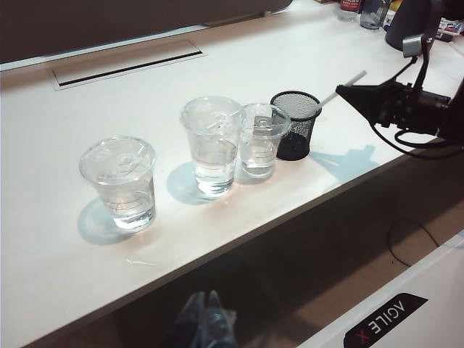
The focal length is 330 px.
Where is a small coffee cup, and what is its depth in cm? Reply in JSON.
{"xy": [259, 141], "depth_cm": 51.7}
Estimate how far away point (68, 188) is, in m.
0.563
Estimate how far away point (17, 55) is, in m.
0.813
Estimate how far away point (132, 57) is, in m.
0.894
